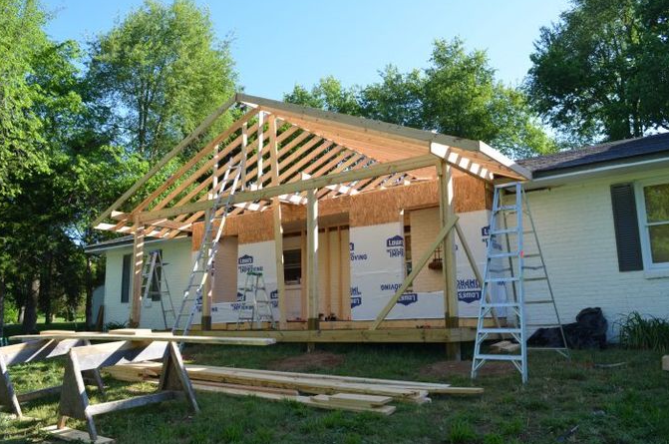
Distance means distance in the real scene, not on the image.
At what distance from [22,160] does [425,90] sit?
71.8ft

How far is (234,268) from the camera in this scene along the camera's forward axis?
48.4 feet

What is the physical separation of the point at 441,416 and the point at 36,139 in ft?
60.9

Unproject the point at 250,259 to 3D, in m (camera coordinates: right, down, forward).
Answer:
(-2.05, 0.93, 13.32)

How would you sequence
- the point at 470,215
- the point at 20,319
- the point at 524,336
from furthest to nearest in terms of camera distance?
the point at 20,319 → the point at 470,215 → the point at 524,336

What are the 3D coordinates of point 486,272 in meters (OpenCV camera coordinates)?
(1.96, 0.66, 7.00)

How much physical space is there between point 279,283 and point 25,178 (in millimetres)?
15001

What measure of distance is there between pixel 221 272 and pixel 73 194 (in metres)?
11.5

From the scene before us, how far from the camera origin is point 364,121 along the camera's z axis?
886 cm

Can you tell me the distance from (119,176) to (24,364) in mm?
14009

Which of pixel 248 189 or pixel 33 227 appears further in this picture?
pixel 33 227

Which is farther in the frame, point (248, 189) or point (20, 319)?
point (20, 319)

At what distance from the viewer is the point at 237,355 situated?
9795 mm

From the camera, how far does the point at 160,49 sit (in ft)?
83.5

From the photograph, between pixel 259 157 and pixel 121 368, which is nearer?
pixel 121 368

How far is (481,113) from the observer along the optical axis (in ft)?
99.6

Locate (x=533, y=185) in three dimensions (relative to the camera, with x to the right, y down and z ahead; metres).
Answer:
(3.71, -0.69, 10.04)

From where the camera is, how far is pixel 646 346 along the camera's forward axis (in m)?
8.26

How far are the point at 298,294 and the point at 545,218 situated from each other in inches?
262

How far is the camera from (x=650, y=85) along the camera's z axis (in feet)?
70.8

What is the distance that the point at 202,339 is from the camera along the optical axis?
199 inches

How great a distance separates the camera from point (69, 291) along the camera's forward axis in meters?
24.3

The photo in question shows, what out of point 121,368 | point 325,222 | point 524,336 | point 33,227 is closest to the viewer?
point 524,336
